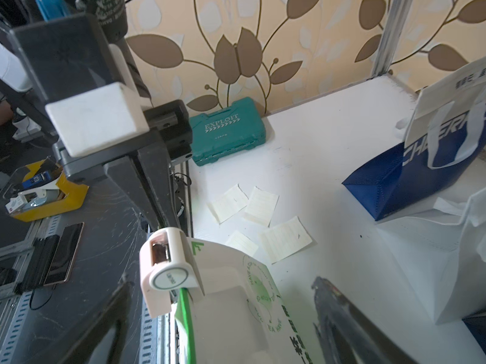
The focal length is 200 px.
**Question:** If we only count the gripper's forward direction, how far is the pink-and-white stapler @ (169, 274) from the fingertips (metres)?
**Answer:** 0.028 metres

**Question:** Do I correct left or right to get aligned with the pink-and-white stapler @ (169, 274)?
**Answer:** left

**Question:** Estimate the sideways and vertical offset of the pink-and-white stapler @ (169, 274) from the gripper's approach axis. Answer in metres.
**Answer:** left by 0.032 metres, then down by 0.021 metres

